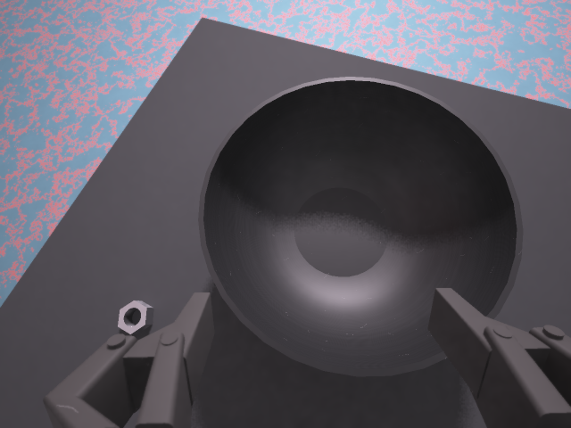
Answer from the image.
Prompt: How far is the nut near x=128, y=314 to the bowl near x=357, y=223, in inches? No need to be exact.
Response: I get 7 in.

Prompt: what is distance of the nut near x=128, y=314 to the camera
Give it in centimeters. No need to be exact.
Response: I'd estimate 20 cm.

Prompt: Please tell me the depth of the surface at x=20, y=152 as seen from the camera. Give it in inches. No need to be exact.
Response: Roughly 42 in.

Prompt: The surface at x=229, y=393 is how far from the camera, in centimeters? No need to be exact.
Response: Looks like 19 cm.

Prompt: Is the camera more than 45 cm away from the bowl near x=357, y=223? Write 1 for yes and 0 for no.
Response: 0

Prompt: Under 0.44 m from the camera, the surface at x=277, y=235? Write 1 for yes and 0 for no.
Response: 1

